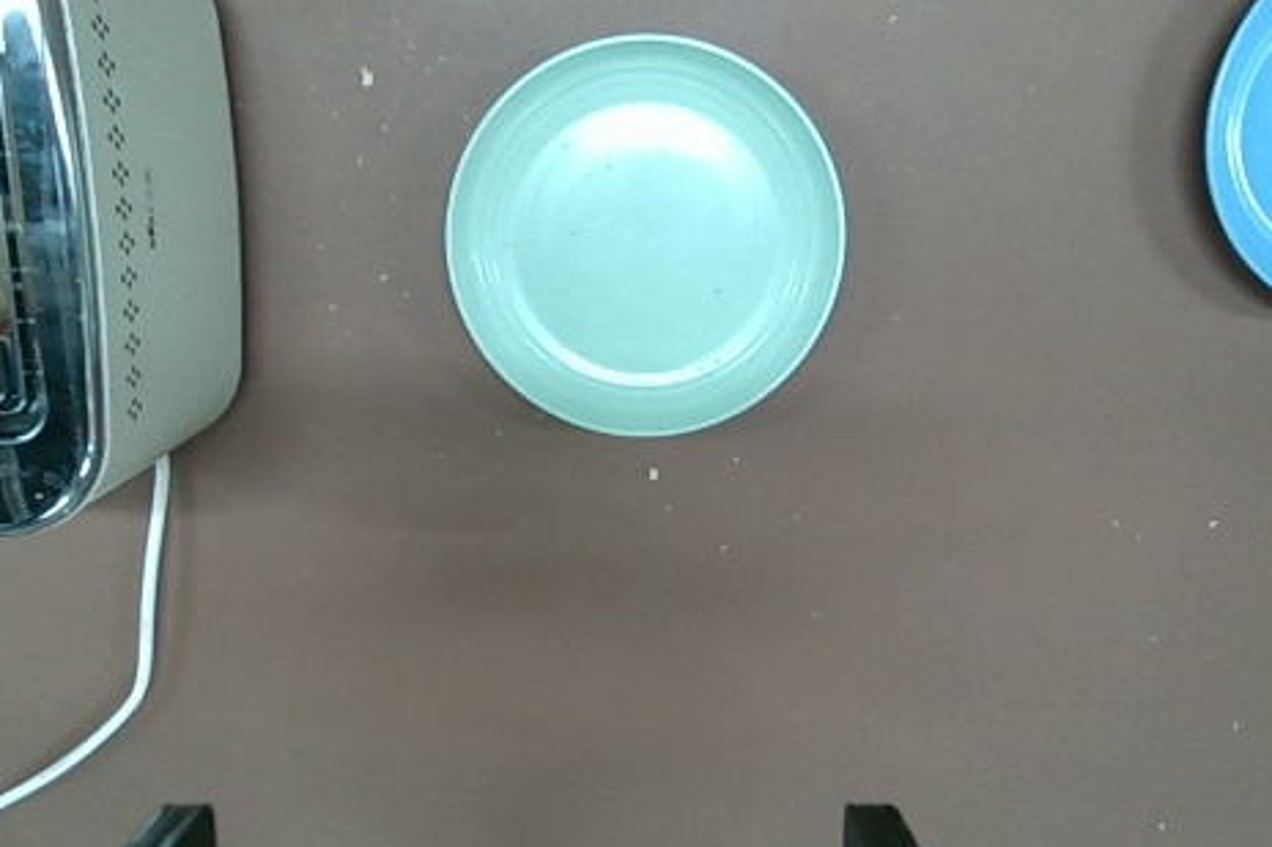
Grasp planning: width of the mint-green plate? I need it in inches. roughly 7.8 inches
